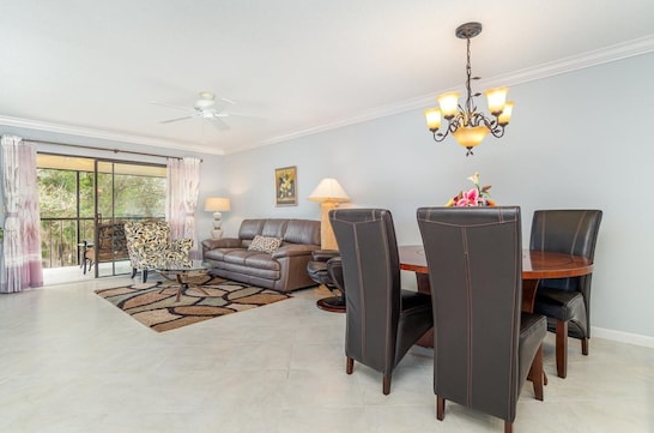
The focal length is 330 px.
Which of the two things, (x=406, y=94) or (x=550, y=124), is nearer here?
(x=550, y=124)

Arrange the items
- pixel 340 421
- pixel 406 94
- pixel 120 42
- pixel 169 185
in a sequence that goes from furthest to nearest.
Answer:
pixel 169 185 > pixel 406 94 > pixel 120 42 > pixel 340 421

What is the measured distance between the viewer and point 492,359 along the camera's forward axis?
141 cm

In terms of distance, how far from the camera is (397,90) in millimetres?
3507

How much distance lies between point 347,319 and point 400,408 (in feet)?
1.92

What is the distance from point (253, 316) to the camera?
3.32m

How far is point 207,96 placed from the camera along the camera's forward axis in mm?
3536

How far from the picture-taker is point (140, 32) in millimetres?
2403

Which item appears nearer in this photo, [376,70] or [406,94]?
[376,70]

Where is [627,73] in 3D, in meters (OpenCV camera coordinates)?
(2.38, -1.13, 2.51)

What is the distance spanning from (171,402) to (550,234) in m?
2.81

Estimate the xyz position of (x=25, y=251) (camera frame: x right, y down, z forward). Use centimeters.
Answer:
(-406, 47, 456)

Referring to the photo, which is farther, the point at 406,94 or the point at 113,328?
the point at 406,94

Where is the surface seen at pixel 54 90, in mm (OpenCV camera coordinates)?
(-2858, -1323, 3543)

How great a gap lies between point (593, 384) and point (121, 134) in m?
6.48

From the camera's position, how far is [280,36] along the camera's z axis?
7.98 feet

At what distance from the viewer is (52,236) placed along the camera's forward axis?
19.7 ft

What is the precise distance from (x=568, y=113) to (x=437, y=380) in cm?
258

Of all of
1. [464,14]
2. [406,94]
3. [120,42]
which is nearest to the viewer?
[464,14]

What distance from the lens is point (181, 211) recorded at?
19.8ft

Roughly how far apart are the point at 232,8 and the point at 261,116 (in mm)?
2240

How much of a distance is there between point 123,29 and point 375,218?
2237 mm

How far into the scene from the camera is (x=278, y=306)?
3654 mm
